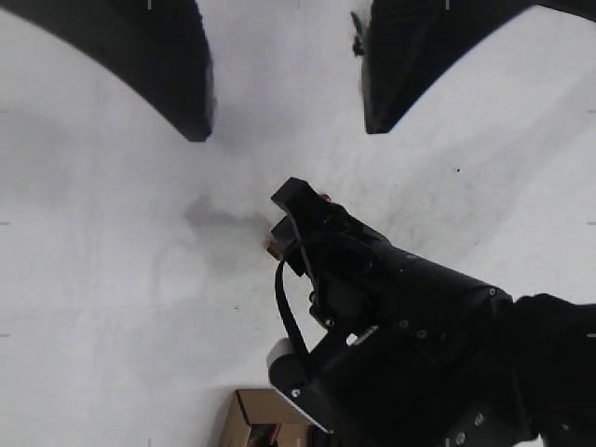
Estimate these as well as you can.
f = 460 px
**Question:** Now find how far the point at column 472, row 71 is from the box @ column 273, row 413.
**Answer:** 0.373m

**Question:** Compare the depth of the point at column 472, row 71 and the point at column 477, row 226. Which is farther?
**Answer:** the point at column 477, row 226

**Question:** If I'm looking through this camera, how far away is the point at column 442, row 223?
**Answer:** 0.476m

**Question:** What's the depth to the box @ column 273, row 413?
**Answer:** 0.447m

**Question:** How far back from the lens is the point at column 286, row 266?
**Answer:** 0.430m

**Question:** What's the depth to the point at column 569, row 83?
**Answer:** 0.464m

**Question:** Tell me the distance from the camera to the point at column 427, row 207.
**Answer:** 0.462m

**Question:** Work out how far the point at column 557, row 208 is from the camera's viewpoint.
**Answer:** 0.524m

